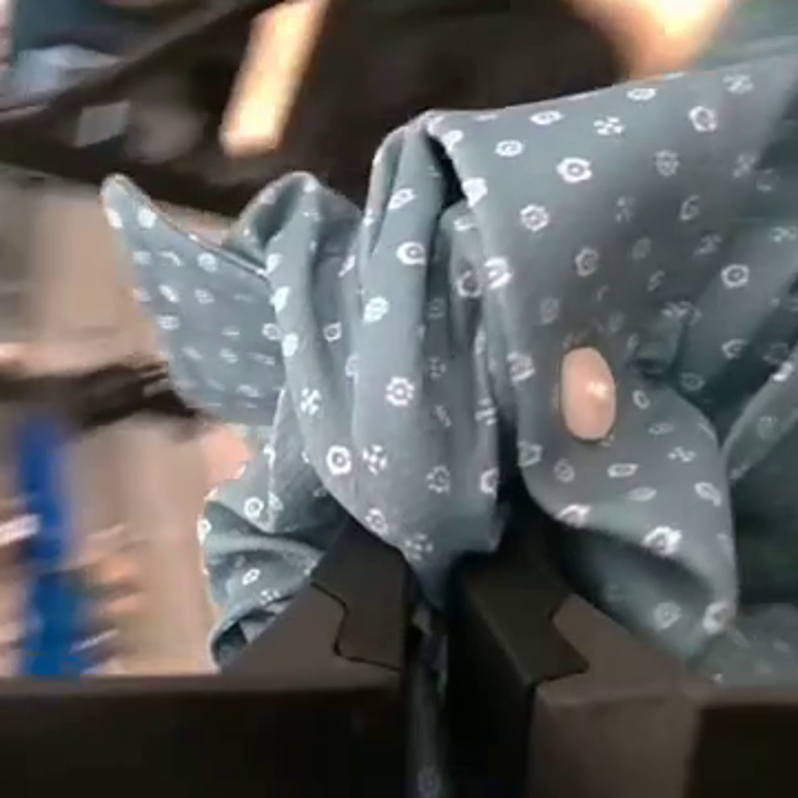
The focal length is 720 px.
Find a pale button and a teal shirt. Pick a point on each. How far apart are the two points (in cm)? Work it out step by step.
Pale button: pixel (584, 395), depth ≈ 8.7 cm
Teal shirt: pixel (391, 510), depth ≈ 8.1 cm
Offset in the image plane ≈ 2.7 cm
Depth offset = 8.7 - 8.1 = 0.6 cm
Total distance = √(offset in the image plane² + depth offset²) = √(2.7² + 0.6²) = 2.8 cm
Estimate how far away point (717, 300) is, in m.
0.103
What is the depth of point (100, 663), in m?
3.258
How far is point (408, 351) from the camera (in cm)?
8.2
